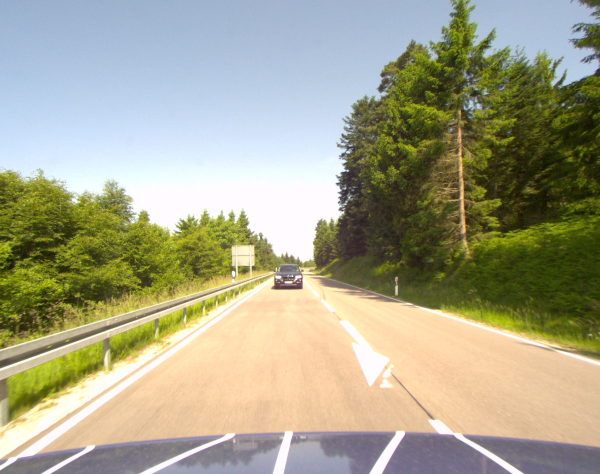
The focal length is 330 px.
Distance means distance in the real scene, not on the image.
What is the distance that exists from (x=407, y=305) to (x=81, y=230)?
587 inches

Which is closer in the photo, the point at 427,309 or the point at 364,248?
the point at 427,309

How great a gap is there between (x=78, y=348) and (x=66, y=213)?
41.1ft

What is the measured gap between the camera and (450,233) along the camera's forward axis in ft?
57.5

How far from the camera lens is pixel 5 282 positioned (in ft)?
35.1

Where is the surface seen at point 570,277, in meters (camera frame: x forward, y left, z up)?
(10.27, -8.22, -1.28)

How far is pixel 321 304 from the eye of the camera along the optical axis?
1435cm

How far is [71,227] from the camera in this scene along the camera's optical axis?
539 inches

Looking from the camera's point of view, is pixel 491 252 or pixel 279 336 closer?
pixel 279 336

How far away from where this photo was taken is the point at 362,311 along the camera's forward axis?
12.5 metres

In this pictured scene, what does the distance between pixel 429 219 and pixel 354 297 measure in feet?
18.4

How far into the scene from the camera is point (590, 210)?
50.0ft

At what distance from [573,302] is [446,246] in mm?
8663

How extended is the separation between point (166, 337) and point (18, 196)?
8998mm

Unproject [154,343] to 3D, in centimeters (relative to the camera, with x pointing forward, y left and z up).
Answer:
(688, 317, -231)

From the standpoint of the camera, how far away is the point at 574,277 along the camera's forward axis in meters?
10.2

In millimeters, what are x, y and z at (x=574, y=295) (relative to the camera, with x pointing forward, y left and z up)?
(9678, -7882, -1710)

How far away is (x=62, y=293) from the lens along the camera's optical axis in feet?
39.6

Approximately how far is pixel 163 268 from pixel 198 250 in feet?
35.3

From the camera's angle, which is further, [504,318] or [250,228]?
[250,228]

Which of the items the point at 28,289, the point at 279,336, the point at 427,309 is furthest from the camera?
the point at 427,309

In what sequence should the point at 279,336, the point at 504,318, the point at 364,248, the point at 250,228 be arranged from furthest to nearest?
the point at 250,228 → the point at 364,248 → the point at 504,318 → the point at 279,336

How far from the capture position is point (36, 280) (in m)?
9.28
